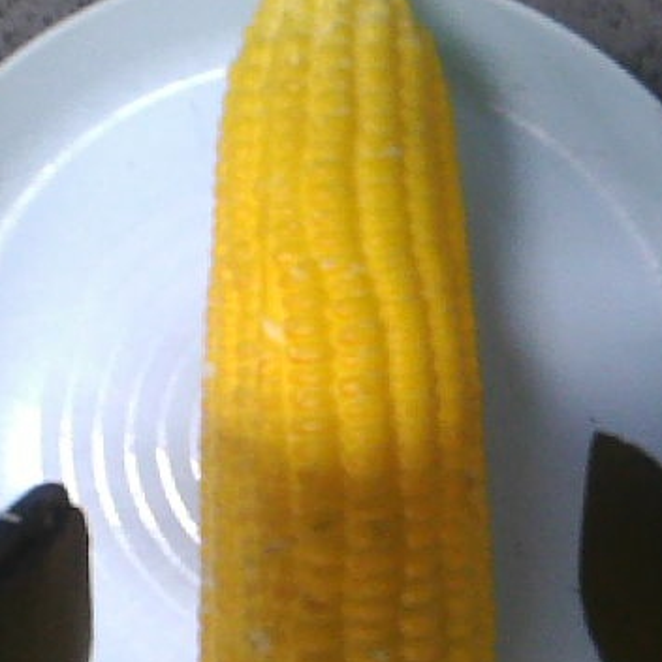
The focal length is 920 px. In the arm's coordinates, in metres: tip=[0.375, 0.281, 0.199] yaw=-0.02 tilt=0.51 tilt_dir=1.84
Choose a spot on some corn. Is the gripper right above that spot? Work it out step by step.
Corn: at (348, 627)
Spot straight below the gripper: (369, 523)
Gap right in the picture ≈ -0.003 m
Gap up in the picture ≈ -0.015 m
Picture right, in the arm's axes = (cos(yaw), sin(yaw)) = (cos(-0.02), sin(-0.02)) = (1.000, -0.020)
Picture up, in the arm's axes = (-sin(yaw), cos(yaw)) = (0.020, 1.000)
Move = gap right × picture right + gap up × picture up = -0.003 × (1.000, -0.020) + (-0.015) × (0.020, 1.000) = (-0.003, -0.015) m
Goal = tip + move = (0.375, 0.281) + (-0.003, -0.015) = (0.372, 0.266) m
Length of the move = √((-0.003)² + (-0.015)²) = 0.015 m
Lined up (within 0.02 m)? 0.015 < 0.02, so yes
